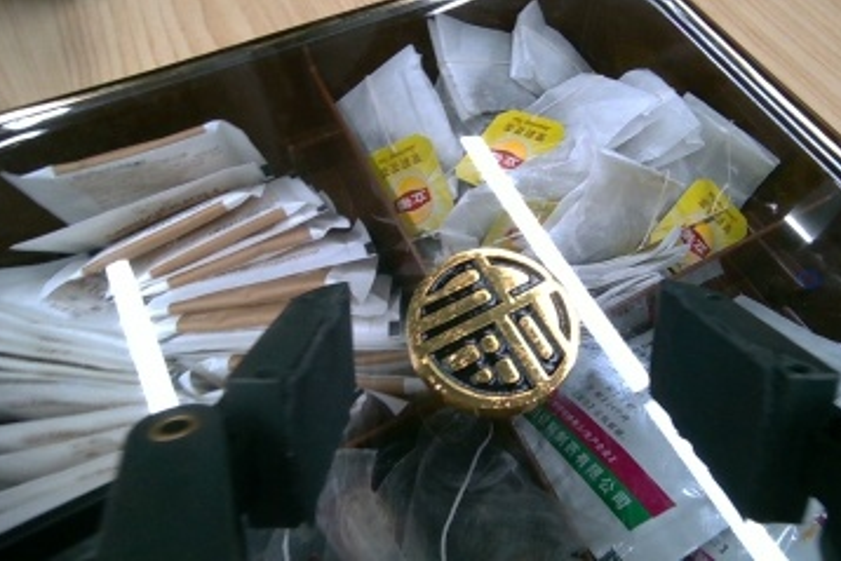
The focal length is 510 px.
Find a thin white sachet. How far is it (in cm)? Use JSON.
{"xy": [81, 188], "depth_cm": 15.4}
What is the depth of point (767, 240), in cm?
16.4
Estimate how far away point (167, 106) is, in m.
0.16
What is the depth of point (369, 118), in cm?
17.9
